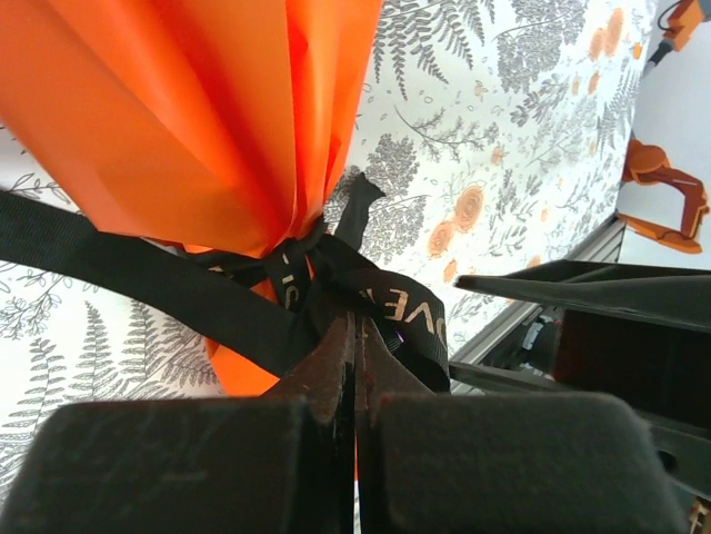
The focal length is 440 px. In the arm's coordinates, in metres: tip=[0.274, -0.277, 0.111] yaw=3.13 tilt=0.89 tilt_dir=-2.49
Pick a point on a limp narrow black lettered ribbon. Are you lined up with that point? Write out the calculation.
Limp narrow black lettered ribbon: at (112, 268)
Spot straight below the gripper: (354, 322)
Error right in the picture ≈ -0.050 m
Error up in the picture ≈ 0.009 m
Picture right, in the arm's axes = (cos(yaw), sin(yaw)) = (cos(3.13), sin(3.13)) = (-1.000, 0.012)
Picture up, in the arm's axes = (-sin(yaw), cos(yaw)) = (-0.012, -1.000)
Move = error right · picture right + error up · picture up = -0.050 · (-1.000, 0.012) + 0.009 · (-0.012, -1.000) = (0.050, -0.010) m
Target = tip + move = (0.274, -0.277) + (0.050, -0.010) = (0.324, -0.287) m
Distance to move = √(0.050² + (-0.010)²) = 0.051 m
Lined up (within 0.02 m)? 0.051 ≥ 0.02, so no
